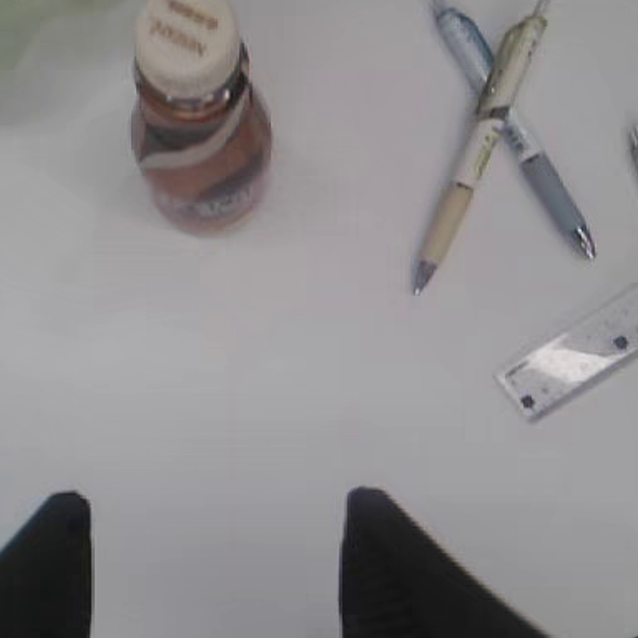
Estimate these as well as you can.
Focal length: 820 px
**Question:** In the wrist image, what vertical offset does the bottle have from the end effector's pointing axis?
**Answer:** 4.1 cm up

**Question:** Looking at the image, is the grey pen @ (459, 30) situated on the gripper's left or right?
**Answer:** Right

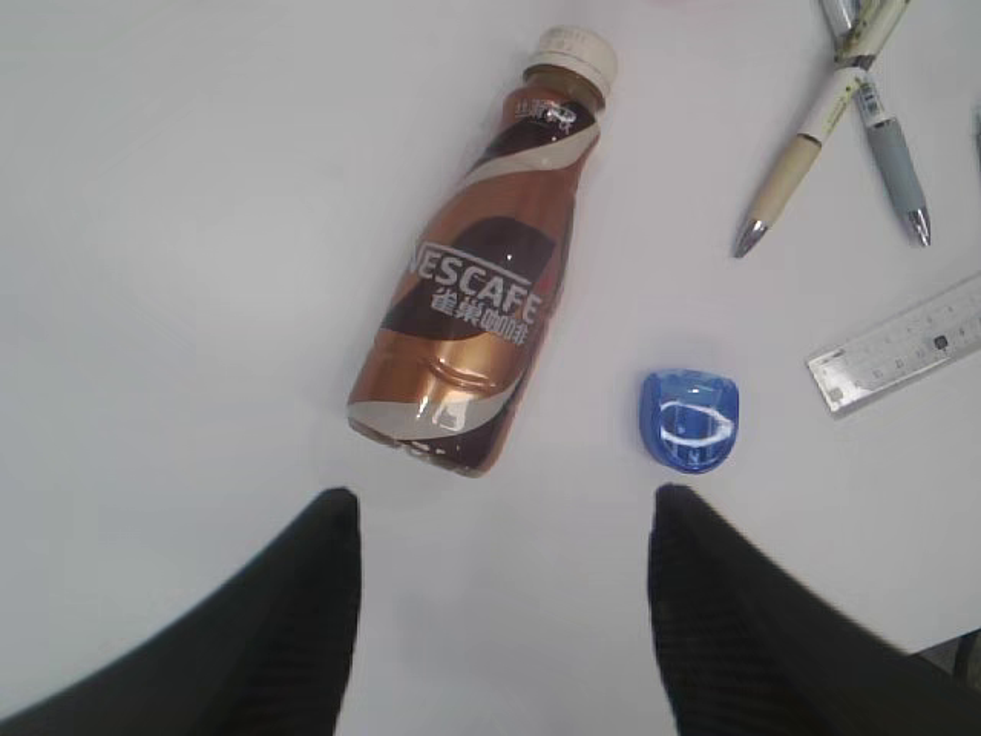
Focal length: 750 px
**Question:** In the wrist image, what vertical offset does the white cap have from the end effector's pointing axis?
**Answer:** 7.4 cm up

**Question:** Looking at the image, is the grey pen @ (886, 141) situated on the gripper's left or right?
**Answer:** Right

